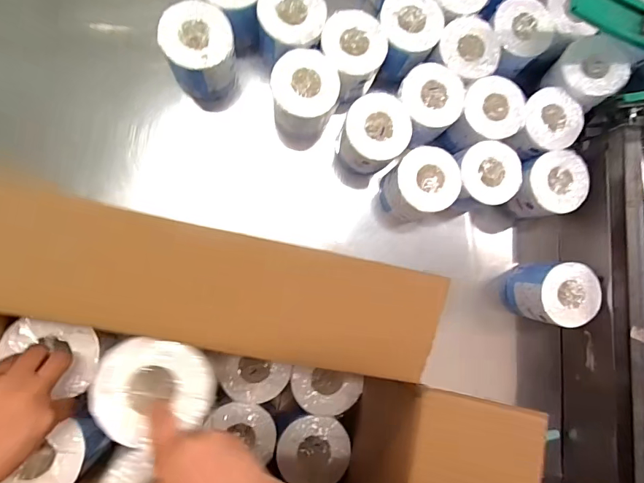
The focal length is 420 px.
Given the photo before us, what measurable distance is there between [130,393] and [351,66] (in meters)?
0.505

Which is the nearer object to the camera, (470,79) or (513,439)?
(513,439)

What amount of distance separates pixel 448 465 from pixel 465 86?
52.8 cm

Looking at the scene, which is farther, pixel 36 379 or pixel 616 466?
pixel 616 466

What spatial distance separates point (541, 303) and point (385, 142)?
0.342 m

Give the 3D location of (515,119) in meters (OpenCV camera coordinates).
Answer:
(0.298, -0.187, 0.631)

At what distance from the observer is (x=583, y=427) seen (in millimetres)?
676

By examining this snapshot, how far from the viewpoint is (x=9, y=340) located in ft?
1.397

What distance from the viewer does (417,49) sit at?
0.631 metres

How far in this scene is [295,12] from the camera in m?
0.607

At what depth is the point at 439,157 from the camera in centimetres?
61.9

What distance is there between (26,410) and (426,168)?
538mm

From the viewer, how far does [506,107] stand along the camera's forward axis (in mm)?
630

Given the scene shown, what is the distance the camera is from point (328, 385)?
1.861 ft

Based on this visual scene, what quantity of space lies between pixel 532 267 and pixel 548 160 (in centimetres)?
17.6

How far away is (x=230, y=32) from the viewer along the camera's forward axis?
59.5 cm

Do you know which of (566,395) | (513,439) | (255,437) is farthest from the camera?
(566,395)

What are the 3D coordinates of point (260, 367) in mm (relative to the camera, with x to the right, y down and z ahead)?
(-81, 169, 565)

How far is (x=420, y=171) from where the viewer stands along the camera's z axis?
24.23 inches

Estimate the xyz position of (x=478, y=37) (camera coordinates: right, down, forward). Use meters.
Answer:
(0.244, -0.315, 0.638)

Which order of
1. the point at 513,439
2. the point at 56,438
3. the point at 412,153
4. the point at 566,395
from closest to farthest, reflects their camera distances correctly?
the point at 513,439 → the point at 56,438 → the point at 412,153 → the point at 566,395

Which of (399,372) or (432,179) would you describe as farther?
(432,179)

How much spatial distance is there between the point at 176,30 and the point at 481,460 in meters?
0.627
